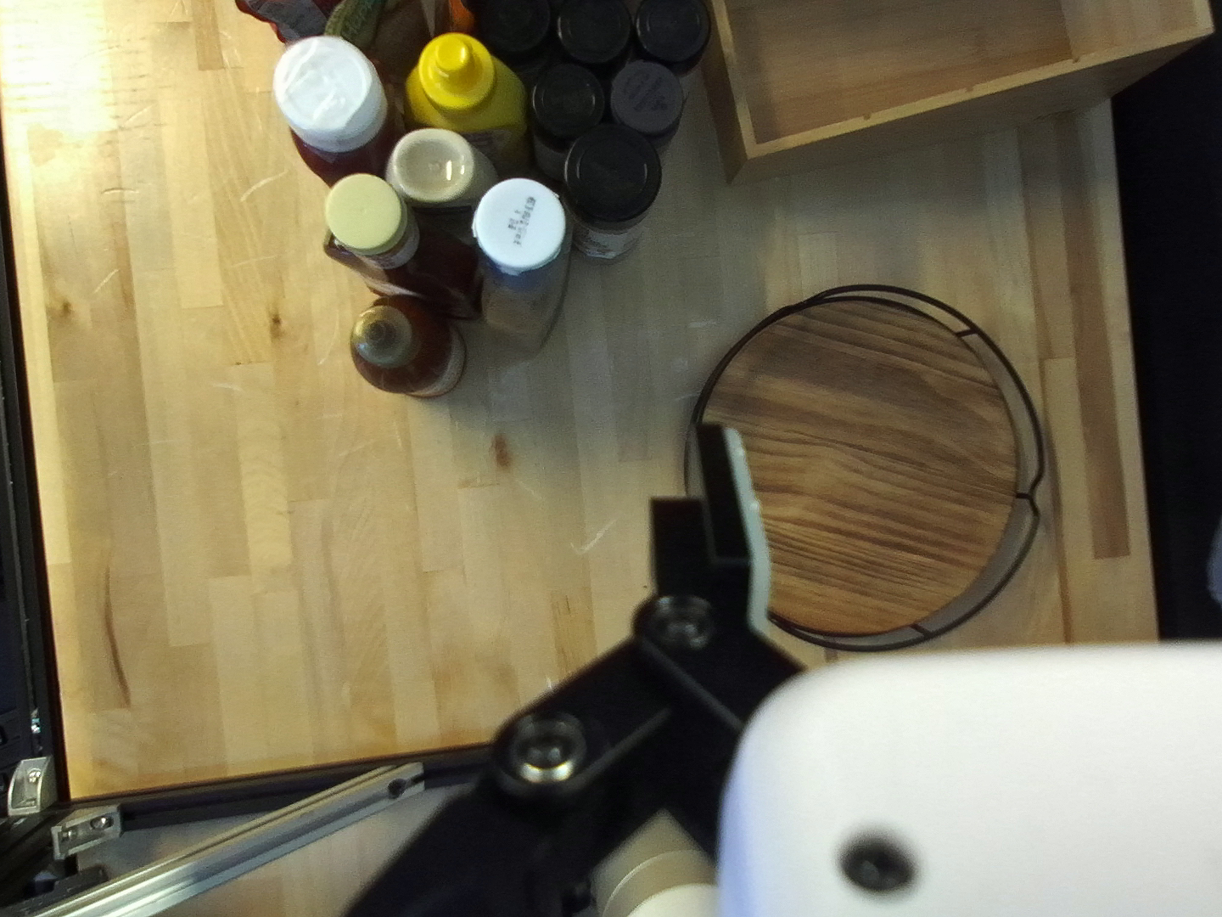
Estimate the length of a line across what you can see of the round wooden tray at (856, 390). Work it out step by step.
Actual size ≈ 24.5 cm
Opposite edges: (821, 301), (945, 629)
Size in pixels = √((945 − 821)² + (629 − 301)²) = 351 px
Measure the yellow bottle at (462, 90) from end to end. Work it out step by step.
Actual size ≈ 7.1 cm
Opposite edges: (417, 63), (526, 129)
Size in pixels = √((526 − 417)² + (129 − 63)²) = 127 px
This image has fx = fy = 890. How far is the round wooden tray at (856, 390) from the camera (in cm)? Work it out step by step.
Depth = focal length × actual size / size in pixels = 890 × 24.5 / 351 = 62.1 cm
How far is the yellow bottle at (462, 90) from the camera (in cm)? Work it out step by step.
Depth = focal length × actual size / size in pixels = 890 × 7.1 / 127 = 49.8 cm
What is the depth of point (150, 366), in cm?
59.6
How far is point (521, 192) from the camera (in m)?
0.405
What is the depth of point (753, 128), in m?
0.564
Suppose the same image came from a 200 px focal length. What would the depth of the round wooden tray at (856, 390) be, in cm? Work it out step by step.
Depth = focal length × actual size / size in pixels = 200 × 24.5 / 351 = 14.0 cm
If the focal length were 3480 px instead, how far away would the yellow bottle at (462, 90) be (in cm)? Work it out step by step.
Depth = focal length × actual size / size in pixels = 3480 × 7.1 / 127 = 194.6 cm
